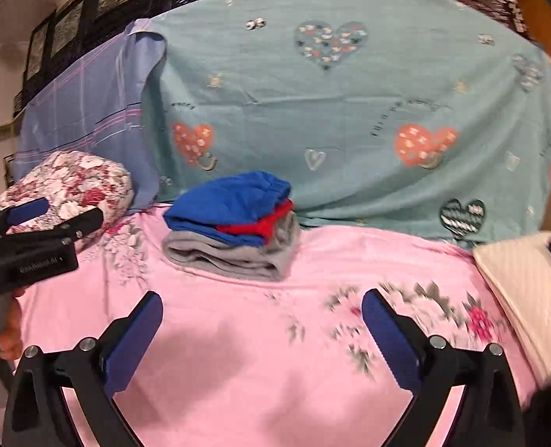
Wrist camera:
(1) nearer the camera? the point at (174, 364) or the point at (191, 195)
Solution: The point at (174, 364)
(2) Can you tell me whether the point at (153, 190) or the point at (332, 398) is closer to the camera?
Solution: The point at (332, 398)
(3) Depth estimate for the point at (168, 336), please. Round it.
Solution: About 31 centimeters
